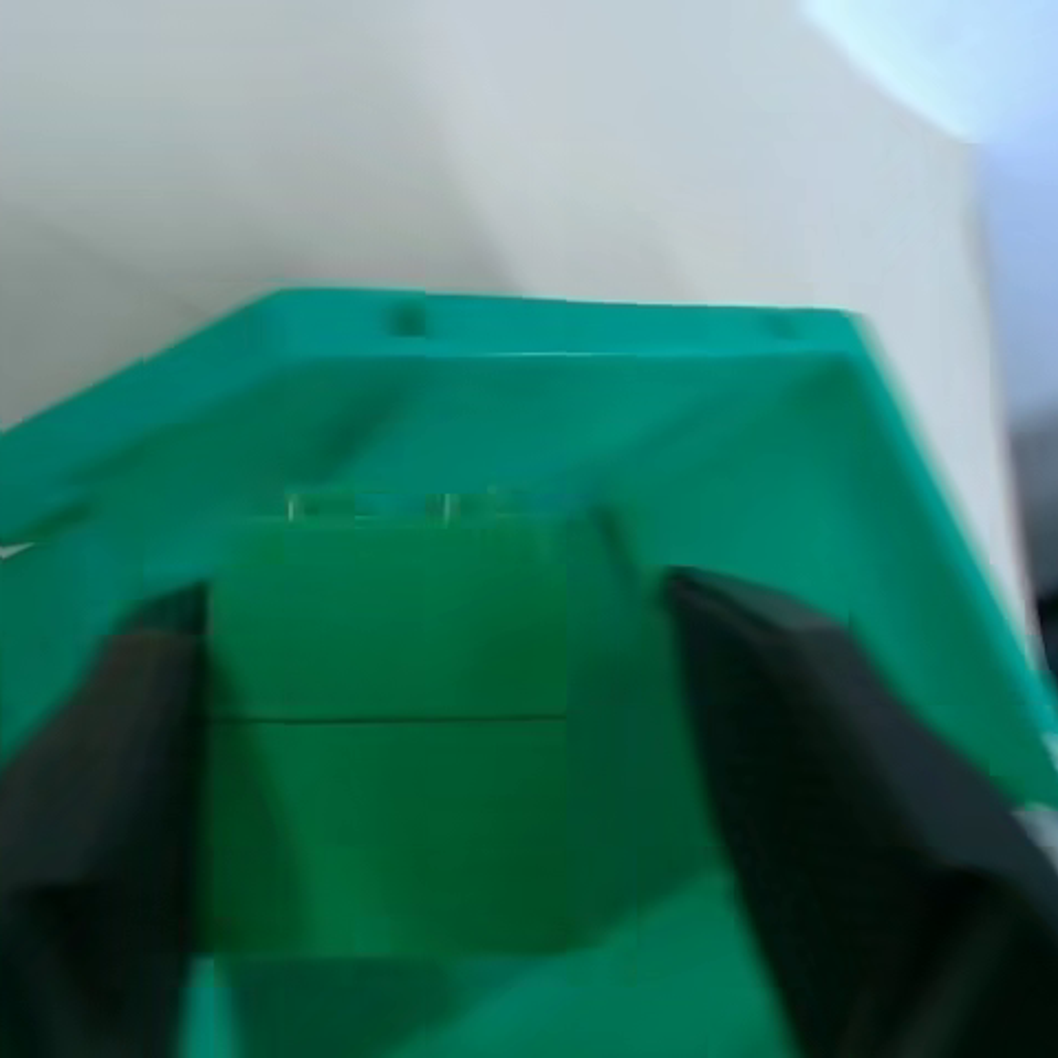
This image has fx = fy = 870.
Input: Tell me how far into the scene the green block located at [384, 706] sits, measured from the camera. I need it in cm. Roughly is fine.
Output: 9 centimeters
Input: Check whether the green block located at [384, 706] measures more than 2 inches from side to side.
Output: No
